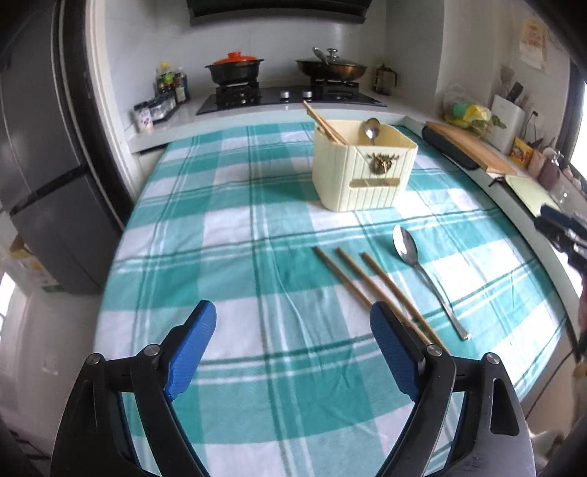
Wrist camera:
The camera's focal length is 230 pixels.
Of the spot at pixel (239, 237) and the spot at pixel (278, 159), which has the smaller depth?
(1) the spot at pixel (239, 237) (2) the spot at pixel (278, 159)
(1)
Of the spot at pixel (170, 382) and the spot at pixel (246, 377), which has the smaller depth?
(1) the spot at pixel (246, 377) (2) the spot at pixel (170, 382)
(2)
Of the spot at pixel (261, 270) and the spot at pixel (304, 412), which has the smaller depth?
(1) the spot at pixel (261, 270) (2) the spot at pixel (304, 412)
(2)
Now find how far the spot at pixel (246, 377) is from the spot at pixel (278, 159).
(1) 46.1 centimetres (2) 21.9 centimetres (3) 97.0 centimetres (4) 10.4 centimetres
(1)
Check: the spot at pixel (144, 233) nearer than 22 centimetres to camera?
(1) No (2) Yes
(1)
